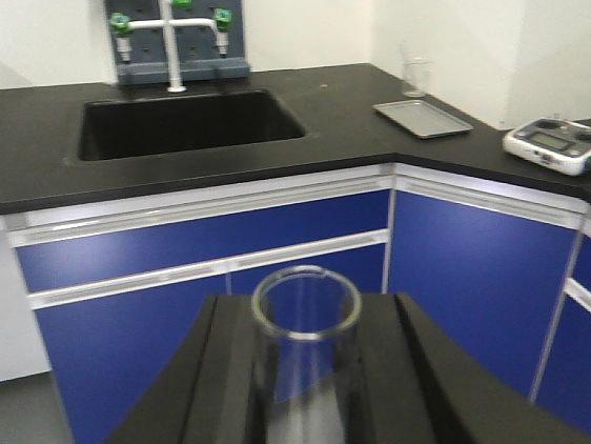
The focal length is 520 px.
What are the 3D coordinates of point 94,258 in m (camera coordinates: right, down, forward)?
(-0.392, 0.070, 1.030)

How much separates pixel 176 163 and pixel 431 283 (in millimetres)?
652

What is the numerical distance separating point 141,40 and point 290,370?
1.58m

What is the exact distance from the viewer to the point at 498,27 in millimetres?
1140

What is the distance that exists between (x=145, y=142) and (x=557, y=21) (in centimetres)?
107.1

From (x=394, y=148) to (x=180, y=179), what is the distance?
458 millimetres

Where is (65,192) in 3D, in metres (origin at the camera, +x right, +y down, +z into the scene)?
(-0.410, -0.054, 0.939)

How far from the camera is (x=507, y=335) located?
3.967 feet

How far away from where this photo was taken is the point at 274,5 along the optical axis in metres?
1.58

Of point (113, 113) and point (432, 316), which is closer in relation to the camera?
point (432, 316)

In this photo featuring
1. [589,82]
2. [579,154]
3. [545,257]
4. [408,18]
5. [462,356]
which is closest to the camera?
[462,356]

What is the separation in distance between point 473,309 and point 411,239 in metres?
0.22

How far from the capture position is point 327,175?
1.09 metres

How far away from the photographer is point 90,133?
1307 millimetres

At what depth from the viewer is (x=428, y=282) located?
1.25m

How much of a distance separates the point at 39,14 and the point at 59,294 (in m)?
0.84

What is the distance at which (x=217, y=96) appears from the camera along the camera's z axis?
1455 millimetres

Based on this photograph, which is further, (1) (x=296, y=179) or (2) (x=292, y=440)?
(1) (x=296, y=179)

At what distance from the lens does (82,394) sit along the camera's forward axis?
1.19 m

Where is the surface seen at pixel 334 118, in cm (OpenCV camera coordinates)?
(9.8, -25.8, 127.7)

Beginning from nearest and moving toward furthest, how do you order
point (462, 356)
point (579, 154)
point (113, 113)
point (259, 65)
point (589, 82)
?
point (462, 356)
point (579, 154)
point (589, 82)
point (113, 113)
point (259, 65)

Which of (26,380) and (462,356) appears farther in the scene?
(26,380)

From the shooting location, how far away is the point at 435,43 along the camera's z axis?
4.524 feet
